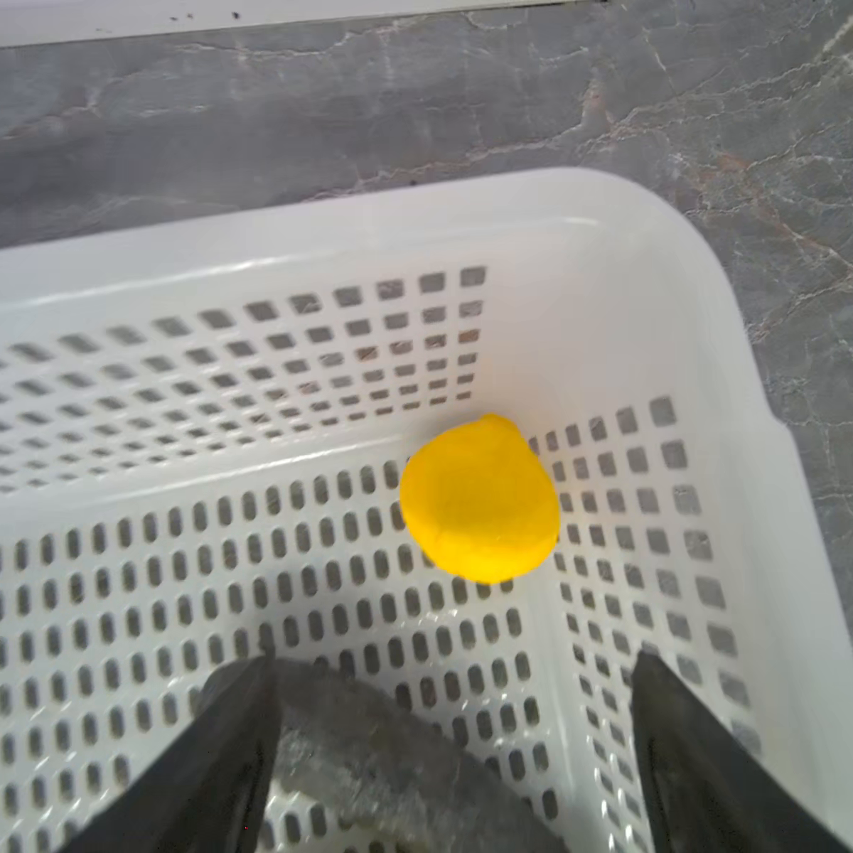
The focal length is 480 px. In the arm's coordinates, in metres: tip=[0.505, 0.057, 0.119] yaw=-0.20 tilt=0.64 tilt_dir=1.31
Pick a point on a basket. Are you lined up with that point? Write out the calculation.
Basket: pixel (502, 214)
Going straight down, the gripper lands at: (440, 590)
Error right in the image ≈ 0.012 m
Error up in the image ≈ 0.091 m
Image right, in the arm's axes = (cos(yaw), sin(yaw)) = (cos(-0.20), sin(-0.20)) = (0.980, -0.199)
Image up, in the arm's axes = (-sin(yaw), cos(yaw)) = (0.199, 0.980)
Move = error right × image right + error up × image up = 0.012 × (0.980, -0.199) + 0.091 × (0.199, 0.980) = (0.030, 0.087) m
New position = tip + move = (0.505, 0.057) + (0.030, 0.087) = (0.535, 0.144) m
Length of the move = √(0.030² + 0.087²) = 0.092 m
Lined up (within 0.02 m)? 0.092 ≥ 0.02, so no
